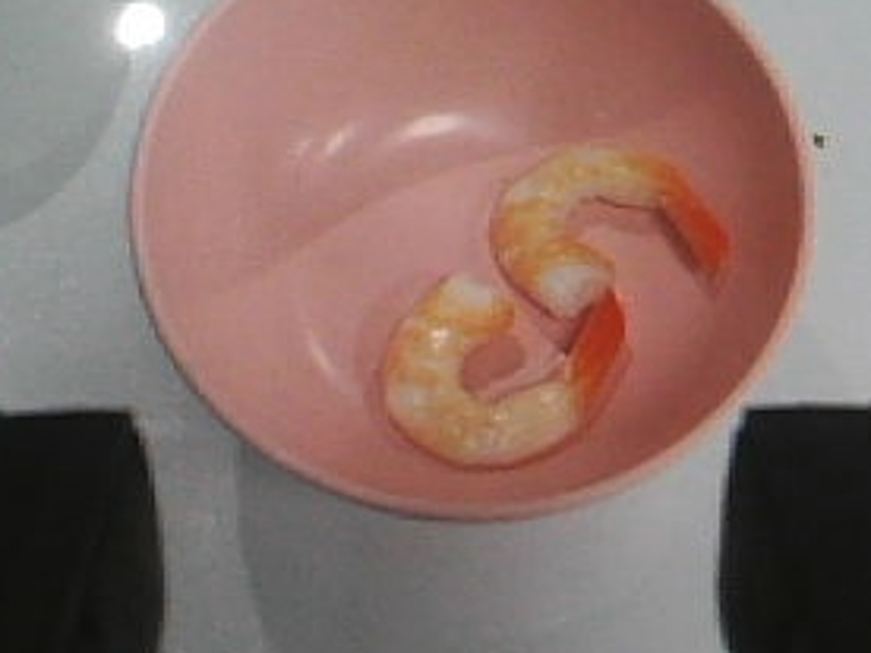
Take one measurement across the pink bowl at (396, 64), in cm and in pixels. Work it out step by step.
Actual size ≈ 13.2 cm
Opposite edges: (134, 211), (809, 211)
Apparent size = 809 − 134 = 675 px
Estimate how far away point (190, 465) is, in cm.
34.1
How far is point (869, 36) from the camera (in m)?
0.388
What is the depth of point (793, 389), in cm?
34.4
